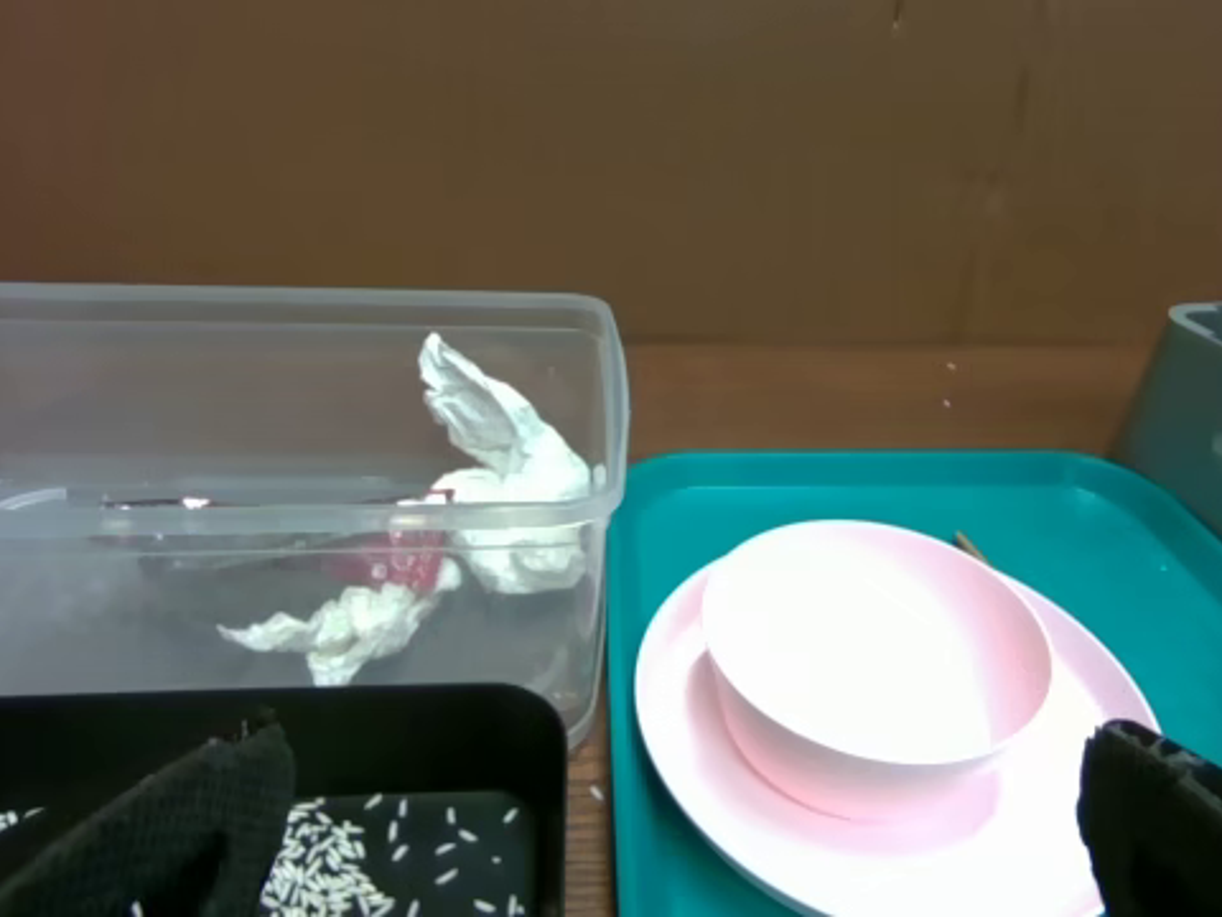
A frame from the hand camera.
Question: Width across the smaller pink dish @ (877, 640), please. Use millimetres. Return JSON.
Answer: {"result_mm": 113}

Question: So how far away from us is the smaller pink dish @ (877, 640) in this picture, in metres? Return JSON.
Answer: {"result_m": 0.321}

